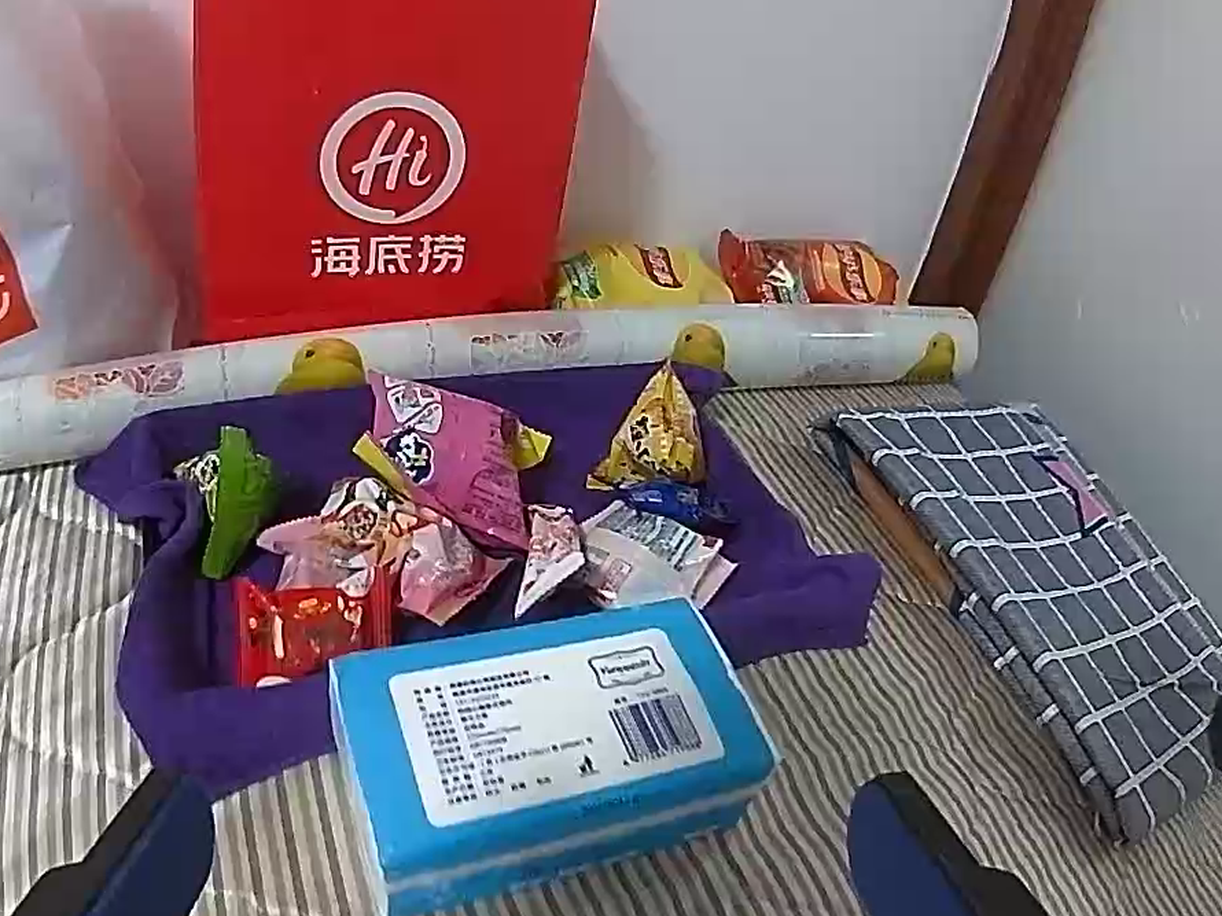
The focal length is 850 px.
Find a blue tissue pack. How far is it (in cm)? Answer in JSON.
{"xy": [518, 756], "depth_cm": 29.0}
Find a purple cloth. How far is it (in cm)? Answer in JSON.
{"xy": [786, 600], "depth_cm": 39.9}
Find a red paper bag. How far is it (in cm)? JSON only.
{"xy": [381, 105], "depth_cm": 41.5}
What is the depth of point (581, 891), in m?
0.32
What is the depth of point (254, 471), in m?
0.39
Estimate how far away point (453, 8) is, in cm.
38.7
